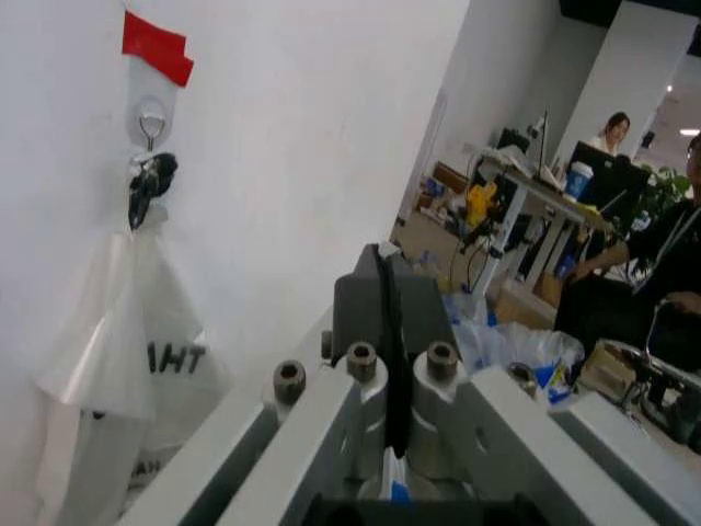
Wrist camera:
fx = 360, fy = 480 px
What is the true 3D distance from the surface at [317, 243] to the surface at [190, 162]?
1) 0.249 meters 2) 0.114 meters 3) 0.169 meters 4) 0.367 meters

1

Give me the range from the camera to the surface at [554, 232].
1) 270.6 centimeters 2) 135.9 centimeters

1

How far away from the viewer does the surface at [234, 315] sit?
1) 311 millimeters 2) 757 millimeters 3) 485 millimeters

3

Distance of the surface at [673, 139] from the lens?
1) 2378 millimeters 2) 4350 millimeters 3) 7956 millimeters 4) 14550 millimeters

2

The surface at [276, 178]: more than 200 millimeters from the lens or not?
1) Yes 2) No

1

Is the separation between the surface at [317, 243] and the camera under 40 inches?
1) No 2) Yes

2

